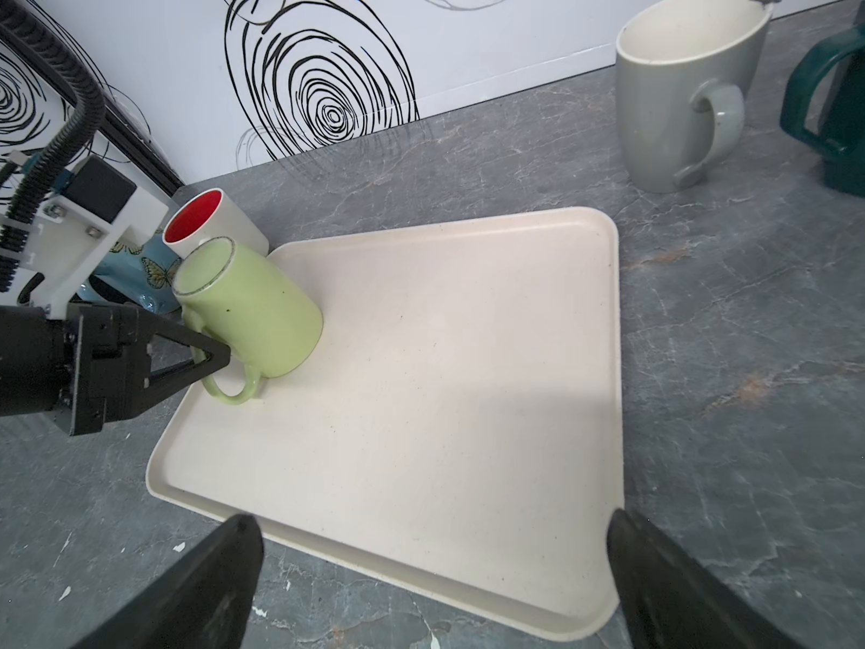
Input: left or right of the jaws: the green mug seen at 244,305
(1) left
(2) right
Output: (1)
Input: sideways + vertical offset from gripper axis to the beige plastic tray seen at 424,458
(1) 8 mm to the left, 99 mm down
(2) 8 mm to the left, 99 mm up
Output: (1)
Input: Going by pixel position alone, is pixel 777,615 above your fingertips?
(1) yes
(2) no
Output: (2)
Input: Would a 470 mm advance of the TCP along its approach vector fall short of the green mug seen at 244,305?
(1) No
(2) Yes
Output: (1)
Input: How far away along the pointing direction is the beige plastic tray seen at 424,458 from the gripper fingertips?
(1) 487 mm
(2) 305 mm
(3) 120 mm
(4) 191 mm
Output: (3)
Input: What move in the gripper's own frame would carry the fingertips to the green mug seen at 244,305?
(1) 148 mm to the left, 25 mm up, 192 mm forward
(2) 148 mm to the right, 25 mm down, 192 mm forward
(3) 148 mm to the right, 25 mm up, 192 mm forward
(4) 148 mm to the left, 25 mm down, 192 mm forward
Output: (4)
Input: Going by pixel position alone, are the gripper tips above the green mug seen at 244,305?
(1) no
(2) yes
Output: (1)
